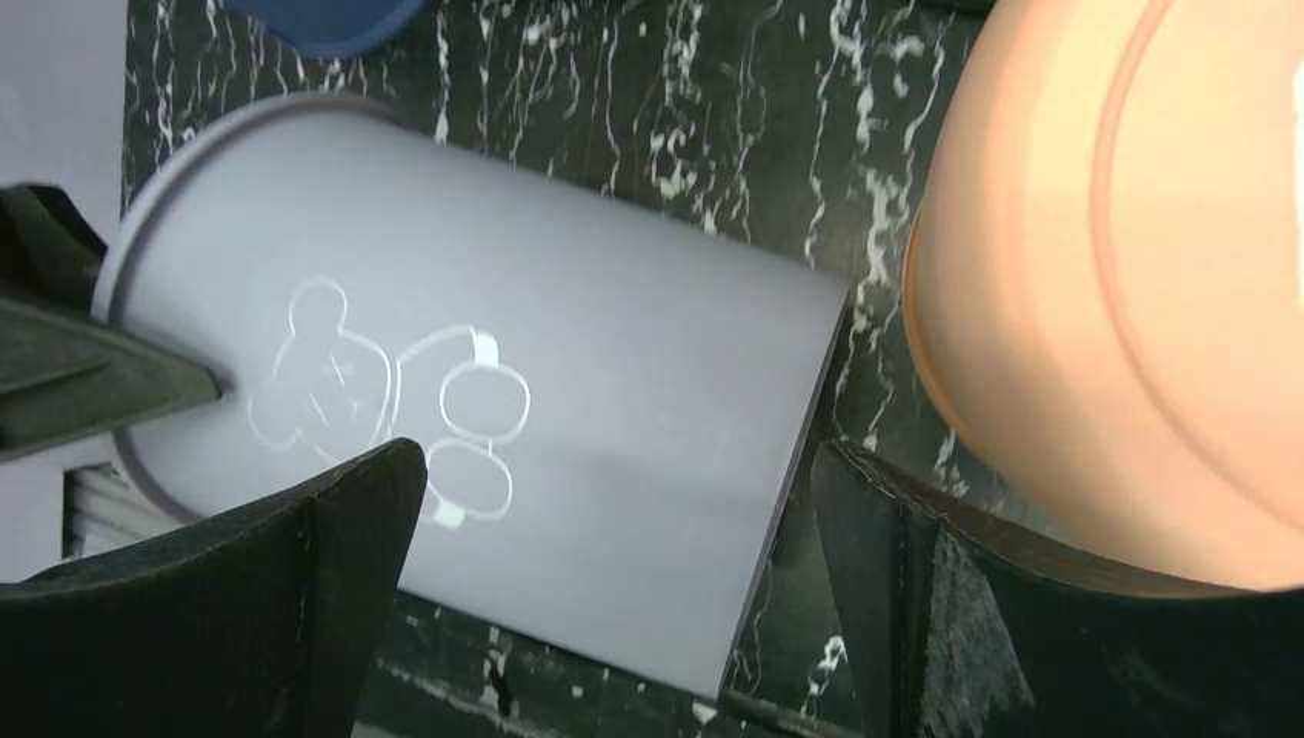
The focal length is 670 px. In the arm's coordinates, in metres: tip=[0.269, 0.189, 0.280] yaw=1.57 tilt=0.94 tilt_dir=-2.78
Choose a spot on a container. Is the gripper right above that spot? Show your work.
Container: at (414, 292)
Spot straight below the gripper: (723, 423)
Gap right in the picture ≈ -0.103 m
Gap up in the picture ≈ 0.045 m
Picture right, in the arm's axes = (cos(yaw), sin(yaw)) = (cos(1.57), sin(1.57)) = (0.001, 1.000)
Picture up, in the arm's axes = (-sin(yaw), cos(yaw)) = (-1.000, 0.001)
Move = gap right × picture right + gap up × picture up = -0.103 × (0.001, 1.000) + 0.045 × (-1.000, 0.001) = (-0.045, -0.103) m
Target = tip + move = (0.269, 0.189) + (-0.045, -0.103) = (0.224, 0.086) m
Length of the move = √((-0.045)² + (-0.103)²) = 0.112 m
Lined up (within 0.02 m)? 0.112 ≥ 0.02, so no
